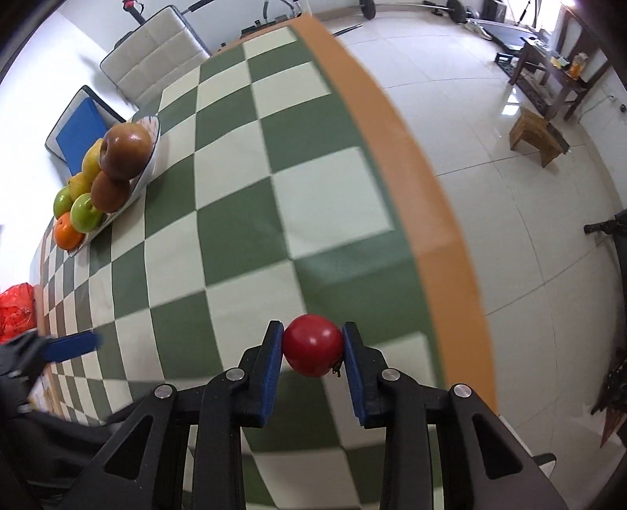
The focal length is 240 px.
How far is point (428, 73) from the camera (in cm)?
92.0
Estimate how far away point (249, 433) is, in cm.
15.9
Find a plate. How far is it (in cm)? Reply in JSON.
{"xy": [151, 122], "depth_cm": 22.2}
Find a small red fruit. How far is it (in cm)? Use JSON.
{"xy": [312, 340], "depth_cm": 10.6}
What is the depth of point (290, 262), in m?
0.17
